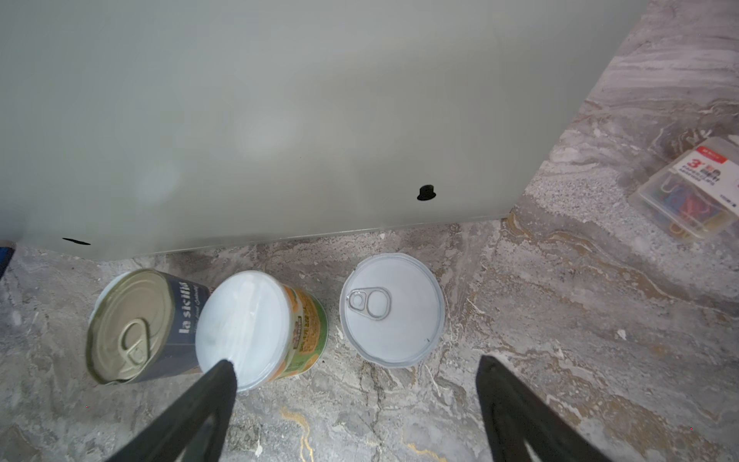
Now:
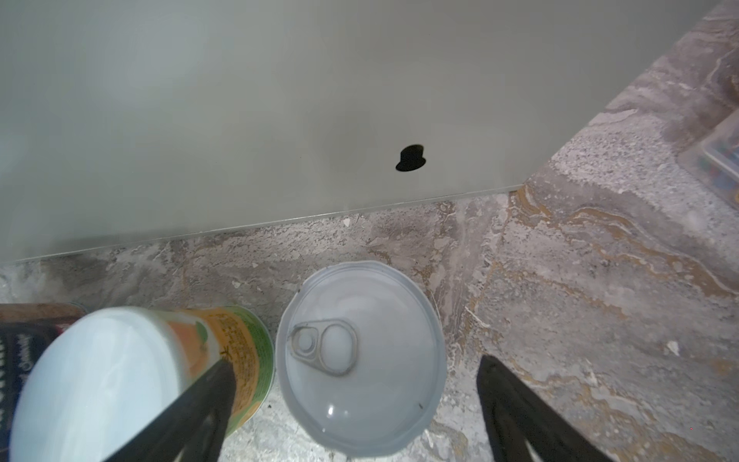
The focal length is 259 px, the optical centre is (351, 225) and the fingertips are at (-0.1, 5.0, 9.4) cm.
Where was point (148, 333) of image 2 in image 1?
[272, 284]
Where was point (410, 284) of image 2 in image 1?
[426, 270]
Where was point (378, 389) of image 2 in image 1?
[401, 328]
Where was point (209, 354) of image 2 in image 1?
[298, 305]
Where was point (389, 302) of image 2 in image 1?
[413, 279]
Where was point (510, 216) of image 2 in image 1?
[502, 236]
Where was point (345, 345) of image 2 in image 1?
[383, 302]
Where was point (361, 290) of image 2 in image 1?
[394, 271]
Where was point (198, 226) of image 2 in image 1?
[280, 233]
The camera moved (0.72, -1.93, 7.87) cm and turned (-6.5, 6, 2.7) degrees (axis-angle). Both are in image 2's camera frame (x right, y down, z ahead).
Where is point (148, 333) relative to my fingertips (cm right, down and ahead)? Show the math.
In image 1: (272, 284)
Lens distortion: small
Corrected for the turn = (272, 284) rotated by (6.5, -6, -2.7) degrees = (245, 260)
Parallax in x = 245 − 148 = 97 px
Pixels from centre = 245 − 351 = -106 px
Depth = (focal length × move right − pixels from centre × move ahead) / parallax = (259 × 0.72 − (-106) × 7.87) / 97 = (186.48 − (-834.22)) / 97 = 1020.7 / 97 = 10.5 cm
Right of the camera ≈ -8.2 cm
Down from the camera ≈ 4.1 cm
From the fingertips = (right, down, depth) − fingertips = (-8.2, 4.1, 10.5) − (-0.1, 5.0, 9.4) = (-8.1, -0.9, 1.1) cm
Is that point where the fingertips would close? no
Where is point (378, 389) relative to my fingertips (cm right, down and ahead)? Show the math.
In image 1: (401, 328)
Lens distortion: small
Corrected for the turn = (401, 328) rotated by (6.5, -6, -2.7) degrees = (376, 292)
Parallax in y = 292 − 389 = -97 px
Pixels from centre = 292 − 225 = 67 px
Depth = (focal length × move down − pixels from centre × move ahead) / parallax = (259 × (-1.93) − 67 × 7.87) / (-97) = (-499.87 − 527.29) / (-97) = -1027.16 / (-97) = 10.6 cm
Right of the camera ≈ 1.1 cm
Down from the camera ≈ 6.3 cm
From the fingertips = (right, down, depth) − fingertips = (1.1, 6.3, 10.6) − (-0.1, 5.0, 9.4) = (1.2, 1.3, 1.2) cm
Is that point where the fingertips would close? maybe
